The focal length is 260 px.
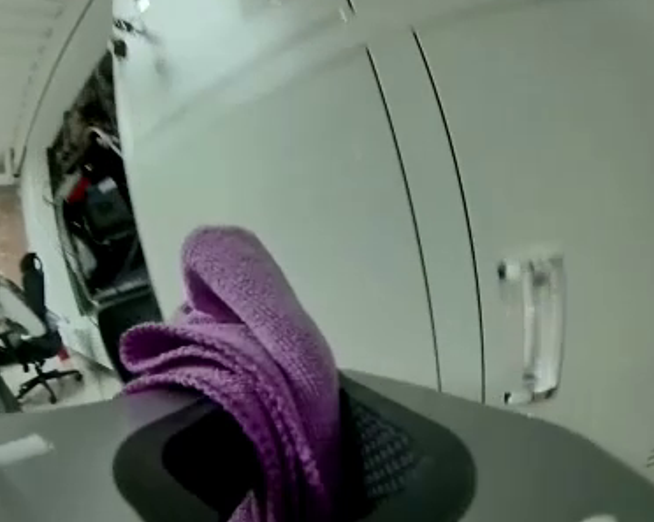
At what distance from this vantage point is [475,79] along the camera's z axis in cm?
12.6

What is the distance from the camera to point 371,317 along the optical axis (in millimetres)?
193

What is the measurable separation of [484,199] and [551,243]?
0.05 meters

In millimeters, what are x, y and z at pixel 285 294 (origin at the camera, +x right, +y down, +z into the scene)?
(-14, 12, 90)

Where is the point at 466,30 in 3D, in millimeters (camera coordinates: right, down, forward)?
(87, -136, 118)

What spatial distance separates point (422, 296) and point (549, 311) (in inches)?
3.37

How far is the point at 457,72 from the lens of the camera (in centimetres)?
12.8

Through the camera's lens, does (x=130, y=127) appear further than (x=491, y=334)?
Yes

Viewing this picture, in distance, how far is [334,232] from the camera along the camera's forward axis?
0.19 m

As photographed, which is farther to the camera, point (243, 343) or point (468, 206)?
point (468, 206)

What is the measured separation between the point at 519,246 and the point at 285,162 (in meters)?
0.17

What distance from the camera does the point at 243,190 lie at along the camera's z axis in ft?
0.67

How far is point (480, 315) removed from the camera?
0.540 feet

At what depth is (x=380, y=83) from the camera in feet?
0.48

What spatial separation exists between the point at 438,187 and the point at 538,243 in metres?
0.07

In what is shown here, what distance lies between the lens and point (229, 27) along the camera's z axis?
0.17m

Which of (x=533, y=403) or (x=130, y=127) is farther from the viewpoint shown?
(x=130, y=127)

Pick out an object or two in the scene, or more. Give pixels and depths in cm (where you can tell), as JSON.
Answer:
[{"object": "locker door", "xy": [591, 145]}, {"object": "cloth", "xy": [259, 373], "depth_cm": 7.5}]
